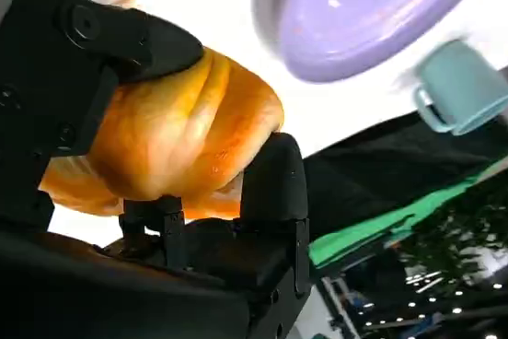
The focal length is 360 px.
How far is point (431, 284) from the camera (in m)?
3.944
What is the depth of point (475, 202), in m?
3.885
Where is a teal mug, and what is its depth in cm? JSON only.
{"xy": [468, 92], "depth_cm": 41.6}
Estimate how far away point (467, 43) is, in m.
0.461
